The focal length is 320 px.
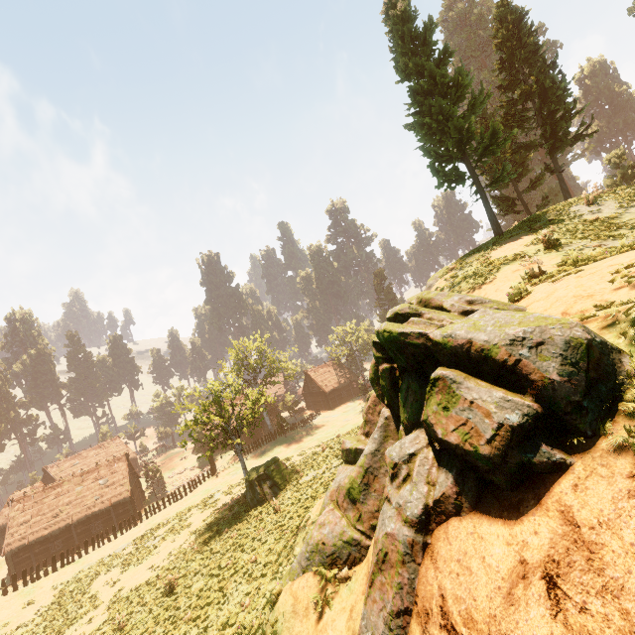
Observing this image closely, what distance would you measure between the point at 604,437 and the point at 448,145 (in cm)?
1839

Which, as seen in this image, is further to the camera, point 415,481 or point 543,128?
point 543,128

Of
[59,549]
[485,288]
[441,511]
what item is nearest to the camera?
[441,511]

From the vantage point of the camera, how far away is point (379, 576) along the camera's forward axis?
5.36 m

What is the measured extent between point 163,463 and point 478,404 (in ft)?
234

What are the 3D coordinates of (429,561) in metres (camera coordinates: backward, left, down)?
(-4.86, -1.71, 3.73)

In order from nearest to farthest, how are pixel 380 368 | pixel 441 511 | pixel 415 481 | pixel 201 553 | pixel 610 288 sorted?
pixel 441 511 → pixel 415 481 → pixel 610 288 → pixel 380 368 → pixel 201 553

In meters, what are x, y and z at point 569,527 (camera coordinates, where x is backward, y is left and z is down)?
(-3.57, -2.83, 2.36)

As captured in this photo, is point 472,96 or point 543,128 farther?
point 543,128

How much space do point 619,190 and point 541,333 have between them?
20.3 metres

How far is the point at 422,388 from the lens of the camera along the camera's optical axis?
6.58 metres

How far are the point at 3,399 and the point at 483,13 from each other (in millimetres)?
126371

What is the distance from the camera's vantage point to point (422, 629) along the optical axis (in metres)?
4.49

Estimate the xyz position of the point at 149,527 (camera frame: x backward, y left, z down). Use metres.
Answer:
(-31.11, 16.48, 20.56)

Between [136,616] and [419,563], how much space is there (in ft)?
67.7

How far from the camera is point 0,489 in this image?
247ft

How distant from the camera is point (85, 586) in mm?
24406

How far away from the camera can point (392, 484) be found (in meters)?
5.98

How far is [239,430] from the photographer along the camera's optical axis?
26.6 metres

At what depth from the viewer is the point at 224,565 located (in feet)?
52.7

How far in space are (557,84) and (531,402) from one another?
2868 centimetres

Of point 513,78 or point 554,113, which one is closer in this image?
point 554,113

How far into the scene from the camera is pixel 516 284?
9.59 meters
